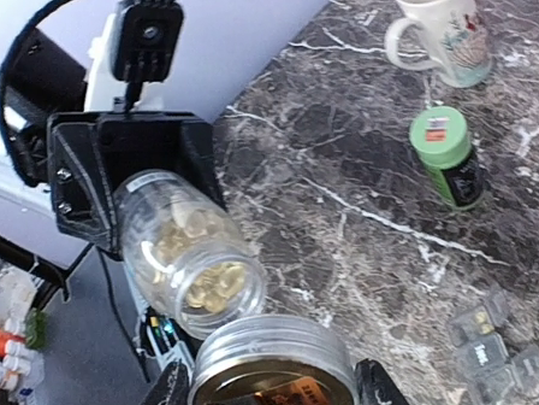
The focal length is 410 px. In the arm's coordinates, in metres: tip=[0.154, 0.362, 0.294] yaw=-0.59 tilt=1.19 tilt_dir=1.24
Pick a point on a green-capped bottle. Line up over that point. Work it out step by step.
Green-capped bottle: pixel (445, 157)
Spot straight below the gripper: (272, 381)
Error right in the picture ~ 0.045 m
Error up in the picture ~ 0.188 m
Picture right, in the arm's axes = (cos(yaw), sin(yaw)) = (cos(-0.59), sin(-0.59)) = (0.831, -0.556)
Picture up, in the arm's axes = (-sin(yaw), cos(yaw)) = (0.556, 0.831)
Move = error right * picture right + error up * picture up = 0.045 * (0.831, -0.556) + 0.188 * (0.556, 0.831) = (0.142, 0.131) m
New position = tip + move = (0.154, 0.362) + (0.142, 0.131) = (0.296, 0.493) m
Distance to move = sqrt(0.142**2 + 0.131**2) = 0.193 m
Already lined up (within 0.02 m)? 0.193 >= 0.02, so no
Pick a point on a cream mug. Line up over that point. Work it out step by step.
Cream mug: pixel (440, 13)
Spot straight below the gripper: (272, 381)
Error right in the picture ~ 0.095 m
Error up in the picture ~ 0.333 m
Picture right, in the arm's axes = (cos(yaw), sin(yaw)) = (cos(-0.59), sin(-0.59)) = (0.831, -0.556)
Picture up, in the arm's axes = (-sin(yaw), cos(yaw)) = (0.556, 0.831)
Move = error right * picture right + error up * picture up = 0.095 * (0.831, -0.556) + 0.333 * (0.556, 0.831) = (0.264, 0.224) m
New position = tip + move = (0.154, 0.362) + (0.264, 0.224) = (0.418, 0.586) m
Distance to move = sqrt(0.264**2 + 0.224**2) = 0.346 m
Already lined up (within 0.02 m)? 0.346 >= 0.02, so no
